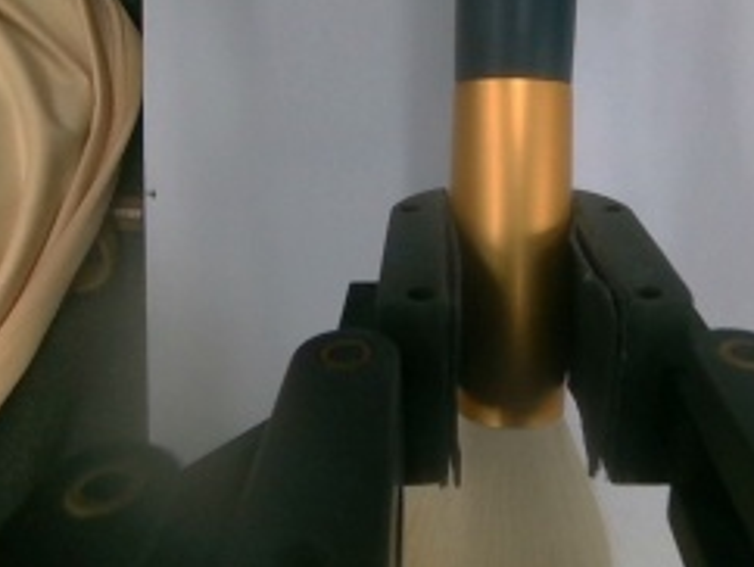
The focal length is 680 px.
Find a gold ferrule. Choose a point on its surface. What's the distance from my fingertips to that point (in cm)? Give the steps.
Where the fingertips would meet: at (497, 243), depth ≈ 11.2 cm
Gold ferrule: at (512, 172), depth ≈ 8.0 cm
Ahead = object depth − fingertip depth = 8.0 − 11.2 = -3.2 cm
Right of the fingertips ≈ -0.1 cm
Down from the fingertips ≈ -1.0 cm
Distance = √(ahead² + right² + down²) = √((-3.2)² + (-0.1)² + (-1.0)²) = 3.4 cm
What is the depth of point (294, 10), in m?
0.178
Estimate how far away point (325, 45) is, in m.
0.177
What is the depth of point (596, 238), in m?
0.082
